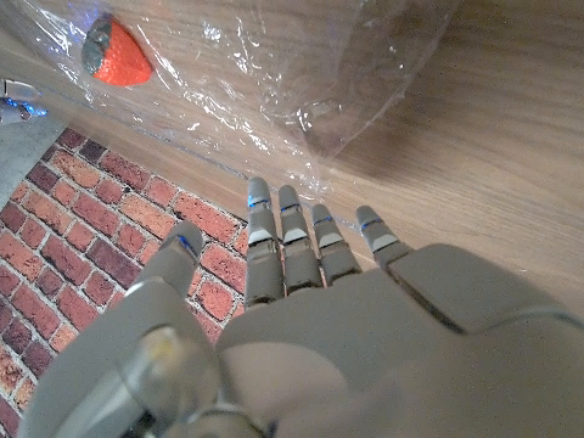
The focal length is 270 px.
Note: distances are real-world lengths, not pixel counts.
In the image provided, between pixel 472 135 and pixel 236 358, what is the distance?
11.2cm

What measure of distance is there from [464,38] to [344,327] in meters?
0.084

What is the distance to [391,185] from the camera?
16.3 cm

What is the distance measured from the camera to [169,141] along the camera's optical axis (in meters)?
0.306

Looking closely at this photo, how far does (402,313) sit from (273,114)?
0.131 metres

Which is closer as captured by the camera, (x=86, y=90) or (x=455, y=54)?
(x=455, y=54)

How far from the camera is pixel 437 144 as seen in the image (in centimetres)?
12.3

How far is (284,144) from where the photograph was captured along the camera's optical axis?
0.184 meters

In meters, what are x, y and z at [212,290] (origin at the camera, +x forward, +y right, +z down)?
(0.564, -0.173, 0.141)

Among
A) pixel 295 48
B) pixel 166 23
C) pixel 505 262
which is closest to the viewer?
pixel 295 48

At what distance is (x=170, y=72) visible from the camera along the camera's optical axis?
179mm

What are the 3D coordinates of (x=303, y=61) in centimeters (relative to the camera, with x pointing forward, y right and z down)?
(12.0, 0.4, -6.2)

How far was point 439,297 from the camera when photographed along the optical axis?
0.217 feet

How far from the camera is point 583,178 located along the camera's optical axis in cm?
10.5

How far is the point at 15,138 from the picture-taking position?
0.676 meters

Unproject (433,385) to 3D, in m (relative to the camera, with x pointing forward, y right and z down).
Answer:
(0.052, 0.026, 0.028)

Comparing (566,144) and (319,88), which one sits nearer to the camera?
(566,144)

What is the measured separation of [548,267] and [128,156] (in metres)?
0.616

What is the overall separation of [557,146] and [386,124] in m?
0.056

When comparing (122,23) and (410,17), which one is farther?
(122,23)

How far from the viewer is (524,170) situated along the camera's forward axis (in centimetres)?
11.3

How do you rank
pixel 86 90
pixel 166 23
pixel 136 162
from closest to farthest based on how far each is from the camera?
pixel 166 23, pixel 86 90, pixel 136 162
